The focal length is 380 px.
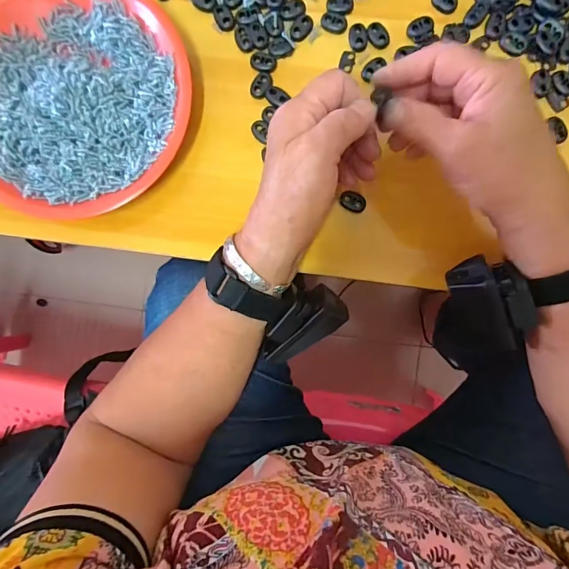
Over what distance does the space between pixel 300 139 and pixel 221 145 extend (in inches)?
5.05

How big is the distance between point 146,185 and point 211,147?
0.212 ft

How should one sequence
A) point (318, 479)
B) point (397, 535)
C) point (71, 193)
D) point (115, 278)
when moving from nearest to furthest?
1. point (397, 535)
2. point (318, 479)
3. point (71, 193)
4. point (115, 278)

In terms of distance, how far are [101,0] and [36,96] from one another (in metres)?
0.09

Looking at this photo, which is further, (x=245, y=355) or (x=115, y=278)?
(x=115, y=278)

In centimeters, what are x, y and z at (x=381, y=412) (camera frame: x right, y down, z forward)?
(13.6, 18.0, 53.1)

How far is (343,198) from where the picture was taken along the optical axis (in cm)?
31.5

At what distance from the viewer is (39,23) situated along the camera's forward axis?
1.056 ft

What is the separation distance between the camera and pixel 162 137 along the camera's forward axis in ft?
1.00

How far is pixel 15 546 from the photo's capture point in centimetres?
19.3

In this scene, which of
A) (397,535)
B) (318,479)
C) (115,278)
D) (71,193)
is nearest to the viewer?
(397,535)

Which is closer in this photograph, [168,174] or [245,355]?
[245,355]

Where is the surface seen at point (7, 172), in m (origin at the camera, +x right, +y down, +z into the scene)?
(-0.223, -0.090, 0.310)

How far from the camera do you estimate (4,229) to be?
33.0 cm

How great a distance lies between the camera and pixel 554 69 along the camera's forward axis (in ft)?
1.02

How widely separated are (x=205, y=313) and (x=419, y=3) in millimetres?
305

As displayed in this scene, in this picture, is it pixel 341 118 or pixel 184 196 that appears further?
pixel 184 196

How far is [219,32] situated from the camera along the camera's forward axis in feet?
1.06

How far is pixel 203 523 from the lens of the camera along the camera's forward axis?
21.8 centimetres

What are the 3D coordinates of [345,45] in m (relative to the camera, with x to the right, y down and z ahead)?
(0.050, -0.199, 0.321)

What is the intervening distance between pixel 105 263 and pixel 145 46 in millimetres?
590

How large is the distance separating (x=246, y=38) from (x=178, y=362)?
0.27 meters

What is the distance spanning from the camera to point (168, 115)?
305mm
